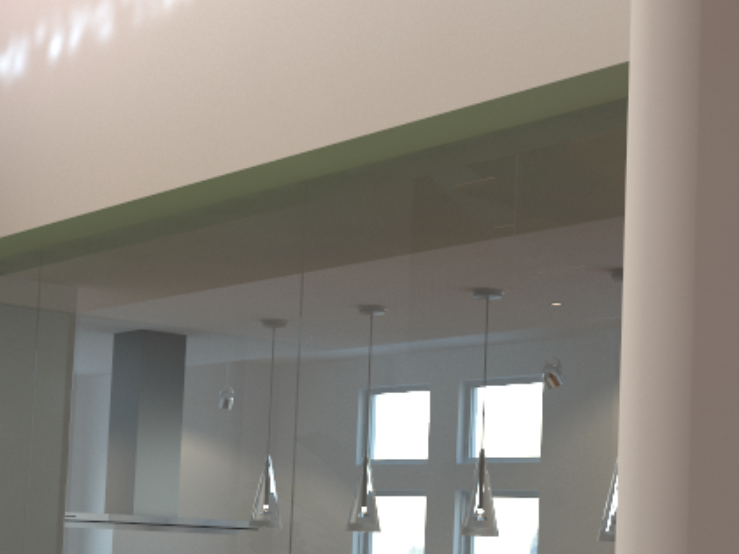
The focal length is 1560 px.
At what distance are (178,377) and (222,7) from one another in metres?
0.86

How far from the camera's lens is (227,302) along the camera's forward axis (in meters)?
3.54

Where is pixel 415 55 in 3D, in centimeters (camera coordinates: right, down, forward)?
(8, -40, 292)

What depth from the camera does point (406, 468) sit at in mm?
2994

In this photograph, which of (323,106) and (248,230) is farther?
(248,230)

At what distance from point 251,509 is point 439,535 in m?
0.61

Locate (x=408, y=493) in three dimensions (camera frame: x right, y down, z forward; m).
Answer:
(0.07, 0.42, 2.98)

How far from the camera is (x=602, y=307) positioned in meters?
2.67

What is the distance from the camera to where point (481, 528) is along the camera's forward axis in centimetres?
281

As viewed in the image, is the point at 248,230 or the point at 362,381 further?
the point at 248,230

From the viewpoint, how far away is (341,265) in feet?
10.6

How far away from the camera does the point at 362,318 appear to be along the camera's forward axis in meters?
3.16

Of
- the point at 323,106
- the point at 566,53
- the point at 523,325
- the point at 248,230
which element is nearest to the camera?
the point at 566,53

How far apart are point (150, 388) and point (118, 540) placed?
0.39 m

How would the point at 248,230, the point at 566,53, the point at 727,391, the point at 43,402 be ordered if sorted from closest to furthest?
the point at 727,391, the point at 566,53, the point at 248,230, the point at 43,402

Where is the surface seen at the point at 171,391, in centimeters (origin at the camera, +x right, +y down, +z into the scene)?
(-47, 27, 368)

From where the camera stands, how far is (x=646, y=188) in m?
1.36

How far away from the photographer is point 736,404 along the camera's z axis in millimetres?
1251

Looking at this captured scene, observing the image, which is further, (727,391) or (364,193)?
(364,193)

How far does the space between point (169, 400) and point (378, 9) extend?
45.1 inches

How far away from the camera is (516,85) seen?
2697 millimetres

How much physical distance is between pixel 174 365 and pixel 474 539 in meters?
1.11

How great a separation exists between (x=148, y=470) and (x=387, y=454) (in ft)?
2.90
